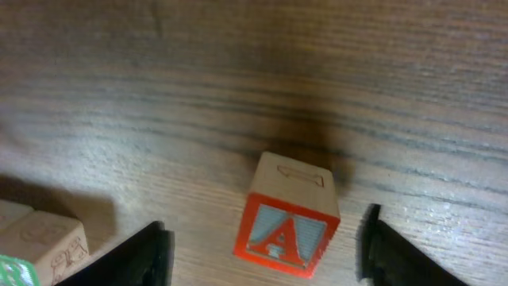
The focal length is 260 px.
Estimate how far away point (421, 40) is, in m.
0.083
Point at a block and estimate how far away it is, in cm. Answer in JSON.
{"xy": [291, 217], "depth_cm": 8.5}
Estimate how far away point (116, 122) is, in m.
0.116
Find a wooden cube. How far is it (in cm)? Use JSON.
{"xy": [14, 210], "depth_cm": 14.4}
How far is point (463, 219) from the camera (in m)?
0.104
